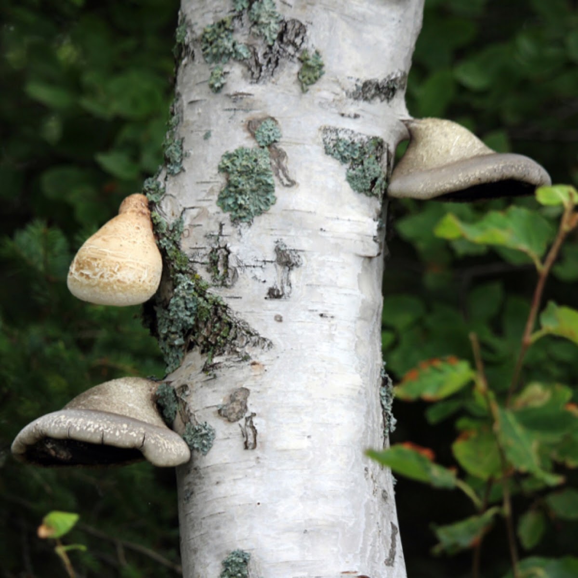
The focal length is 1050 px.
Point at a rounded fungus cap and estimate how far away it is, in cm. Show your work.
Pixel: (103, 429)
Edges: (13, 441), (178, 434)
Size in the image = sqrt((178 - 13)**2 + (441 - 434)**2) = 165 px
Actual size ~ 11.3 cm
Distance from the camera = focal length * actual size / size in the image = 1050 * 11.3 / 165 = 71.9 cm
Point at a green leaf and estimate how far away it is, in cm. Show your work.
Pixel: (503, 230)
Edges: (436, 226), (552, 235)
Size in the image = sqrt((552 - 436)**2 + (235 - 226)**2) = 116 px
Actual size ~ 7.7 cm
Distance from the camera = focal length * actual size / size in the image = 1050 * 7.7 / 116 = 69.7 cm
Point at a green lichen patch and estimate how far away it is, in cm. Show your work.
Pixel: (191, 308)
Edges: (151, 212), (216, 354)
Size in the image = sqrt((216 - 151)**2 + (354 - 212)**2) = 156 px
Actual size ~ 11.2 cm
Distance from the camera = focal length * actual size / size in the image = 1050 * 11.2 / 156 = 75.4 cm
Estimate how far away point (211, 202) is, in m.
0.755
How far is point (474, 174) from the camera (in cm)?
77.6
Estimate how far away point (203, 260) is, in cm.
74.7
